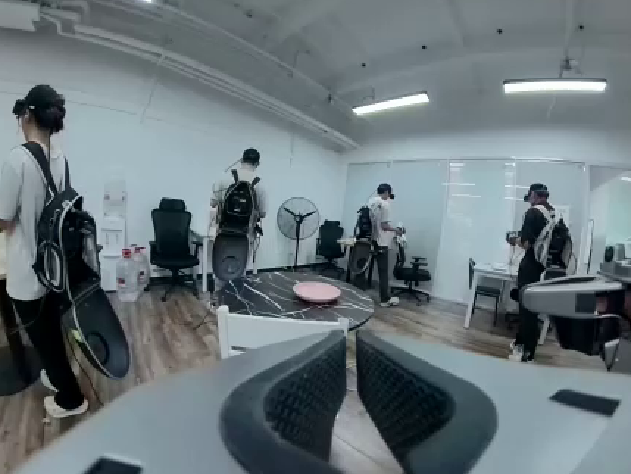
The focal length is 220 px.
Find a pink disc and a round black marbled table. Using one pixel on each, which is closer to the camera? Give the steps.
Pink disc: pixel (315, 290), depth ≈ 114.7 cm
Round black marbled table: pixel (256, 296), depth ≈ 99.5 cm
Comparison: 99.5 < 114.7
Answer: round black marbled table
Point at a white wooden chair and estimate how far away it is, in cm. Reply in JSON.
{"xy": [261, 329], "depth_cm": 54.8}
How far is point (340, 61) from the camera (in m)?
3.214
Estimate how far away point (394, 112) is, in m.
4.078
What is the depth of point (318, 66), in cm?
340.5
